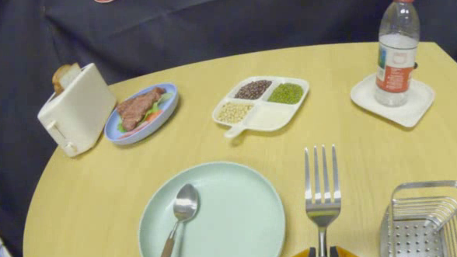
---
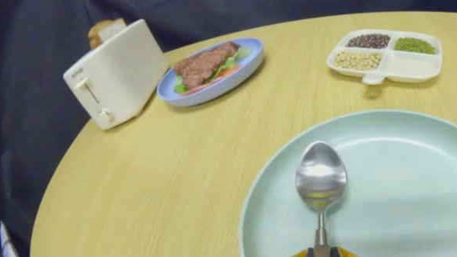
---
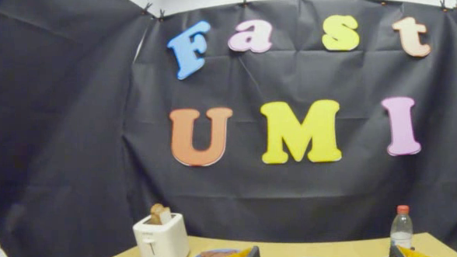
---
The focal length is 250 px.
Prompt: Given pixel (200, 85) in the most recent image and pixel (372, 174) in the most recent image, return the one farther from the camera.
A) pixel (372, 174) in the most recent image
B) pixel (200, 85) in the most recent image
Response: B)

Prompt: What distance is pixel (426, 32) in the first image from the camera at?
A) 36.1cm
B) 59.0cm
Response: B)

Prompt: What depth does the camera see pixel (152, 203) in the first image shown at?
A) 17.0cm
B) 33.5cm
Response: B)

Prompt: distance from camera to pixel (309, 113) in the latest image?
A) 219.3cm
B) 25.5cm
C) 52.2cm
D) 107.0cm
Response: D)

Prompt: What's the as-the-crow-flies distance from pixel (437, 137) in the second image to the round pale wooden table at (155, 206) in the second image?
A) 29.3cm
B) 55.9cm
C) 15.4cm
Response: A)

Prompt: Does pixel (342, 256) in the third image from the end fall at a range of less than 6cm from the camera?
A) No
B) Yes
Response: A)

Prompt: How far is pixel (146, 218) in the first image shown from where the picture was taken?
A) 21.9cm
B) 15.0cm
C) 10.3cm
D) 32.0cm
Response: D)

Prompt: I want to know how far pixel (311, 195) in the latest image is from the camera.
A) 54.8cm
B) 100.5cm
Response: B)

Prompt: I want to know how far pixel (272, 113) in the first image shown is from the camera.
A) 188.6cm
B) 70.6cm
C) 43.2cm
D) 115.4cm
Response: C)

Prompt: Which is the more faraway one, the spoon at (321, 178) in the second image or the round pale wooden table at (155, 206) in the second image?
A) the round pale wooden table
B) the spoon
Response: A)

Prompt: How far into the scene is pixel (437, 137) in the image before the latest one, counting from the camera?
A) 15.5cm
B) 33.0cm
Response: A)

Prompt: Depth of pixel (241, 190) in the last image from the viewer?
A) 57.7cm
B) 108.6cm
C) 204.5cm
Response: B)

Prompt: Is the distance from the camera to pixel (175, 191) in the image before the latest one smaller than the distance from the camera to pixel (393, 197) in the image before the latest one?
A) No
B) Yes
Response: A)

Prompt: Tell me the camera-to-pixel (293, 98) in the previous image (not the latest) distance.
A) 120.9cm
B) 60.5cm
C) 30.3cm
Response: C)

